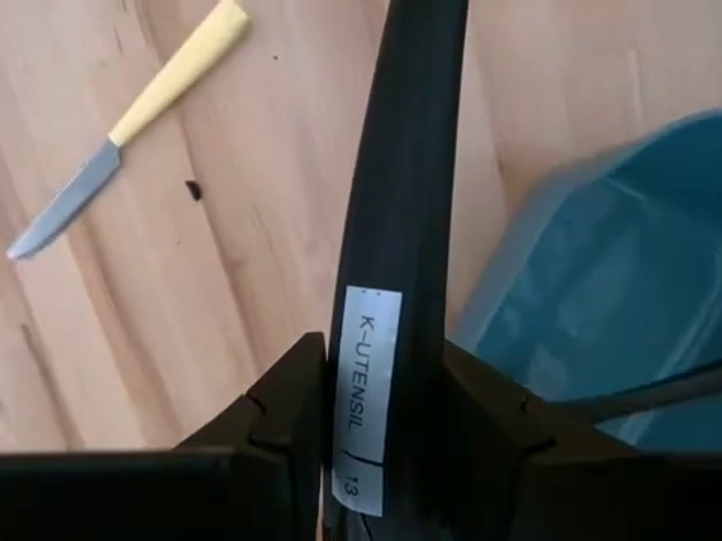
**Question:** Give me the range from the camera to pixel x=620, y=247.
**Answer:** 32.4 cm.

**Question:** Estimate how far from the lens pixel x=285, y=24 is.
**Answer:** 28.6 cm.

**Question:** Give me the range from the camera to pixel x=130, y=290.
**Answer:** 31.2 cm.

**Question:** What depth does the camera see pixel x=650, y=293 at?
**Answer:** 33.0 cm.

